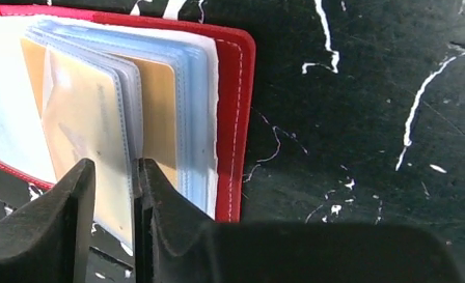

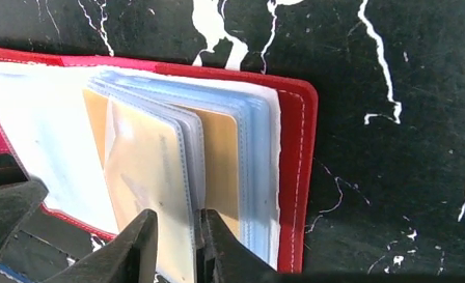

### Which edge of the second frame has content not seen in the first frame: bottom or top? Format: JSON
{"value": "top"}

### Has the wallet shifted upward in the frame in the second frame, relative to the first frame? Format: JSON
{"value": "no"}

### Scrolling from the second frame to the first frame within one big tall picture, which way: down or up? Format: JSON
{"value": "down"}

